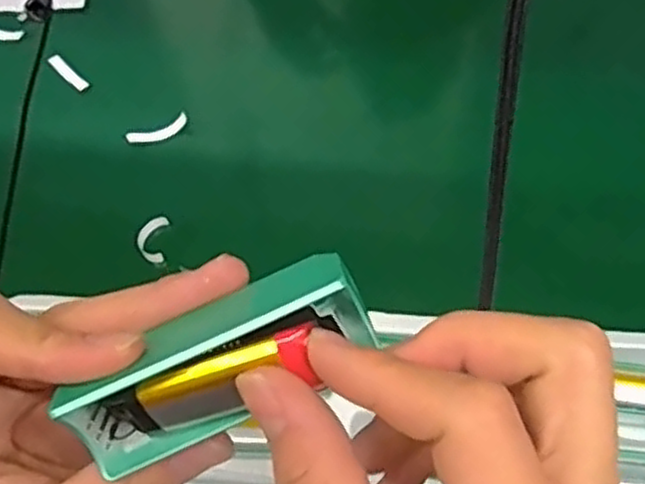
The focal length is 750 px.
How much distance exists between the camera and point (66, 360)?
0.19 m

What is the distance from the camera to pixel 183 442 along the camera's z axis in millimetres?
196

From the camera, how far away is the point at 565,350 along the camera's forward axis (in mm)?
165

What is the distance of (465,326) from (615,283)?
1.759ft

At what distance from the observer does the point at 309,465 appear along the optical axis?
167 millimetres

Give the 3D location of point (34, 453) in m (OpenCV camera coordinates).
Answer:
(-0.085, 0.064, 0.231)

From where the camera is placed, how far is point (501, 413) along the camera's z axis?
15.1 centimetres

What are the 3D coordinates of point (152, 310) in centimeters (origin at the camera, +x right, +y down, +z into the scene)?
(-4.4, 1.9, 20.4)

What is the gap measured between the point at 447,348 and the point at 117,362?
0.263 ft

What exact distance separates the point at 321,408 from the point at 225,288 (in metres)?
0.05

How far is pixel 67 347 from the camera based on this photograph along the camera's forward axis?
0.19 meters

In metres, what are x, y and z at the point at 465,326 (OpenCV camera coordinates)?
(0.034, 0.020, 0.174)

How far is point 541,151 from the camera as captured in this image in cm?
70.9

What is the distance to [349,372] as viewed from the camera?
6.54 inches

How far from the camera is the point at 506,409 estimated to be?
152 mm
